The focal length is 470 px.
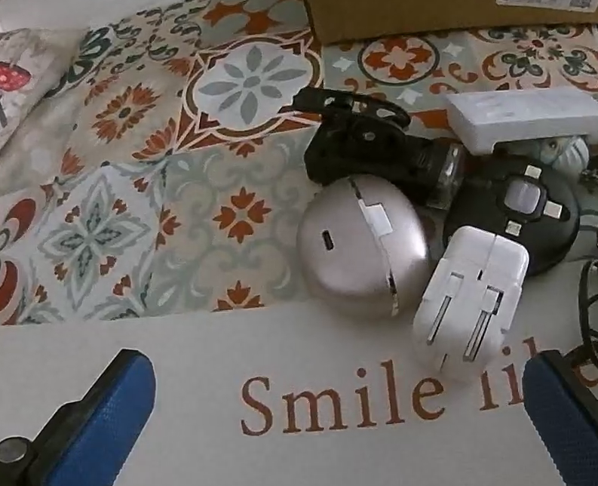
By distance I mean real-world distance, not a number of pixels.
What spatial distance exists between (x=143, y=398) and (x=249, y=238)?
0.122 m

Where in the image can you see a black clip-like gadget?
(366, 146)

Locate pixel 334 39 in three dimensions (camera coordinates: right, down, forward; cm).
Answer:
(2.1, -12.9, 27.4)

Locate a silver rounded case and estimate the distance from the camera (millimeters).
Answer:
[362, 251], 173 millimeters

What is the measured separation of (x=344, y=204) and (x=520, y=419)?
110mm

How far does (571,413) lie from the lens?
0.264 feet

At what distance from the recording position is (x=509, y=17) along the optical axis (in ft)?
0.822

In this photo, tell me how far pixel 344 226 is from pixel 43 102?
0.307m

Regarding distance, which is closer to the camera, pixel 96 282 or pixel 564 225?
pixel 564 225

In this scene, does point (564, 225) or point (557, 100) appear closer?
point (564, 225)

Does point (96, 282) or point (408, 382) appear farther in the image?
point (96, 282)

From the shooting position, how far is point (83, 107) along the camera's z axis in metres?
0.317

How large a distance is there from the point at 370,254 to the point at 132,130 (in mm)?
189

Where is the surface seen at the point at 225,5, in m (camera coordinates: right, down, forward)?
(-0.064, -0.194, 0.344)

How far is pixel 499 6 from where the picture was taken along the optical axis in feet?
0.803

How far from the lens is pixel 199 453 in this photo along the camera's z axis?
0.580 ft

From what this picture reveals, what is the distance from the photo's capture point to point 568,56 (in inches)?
9.36

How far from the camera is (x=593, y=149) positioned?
0.625ft

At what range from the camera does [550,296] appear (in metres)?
0.174
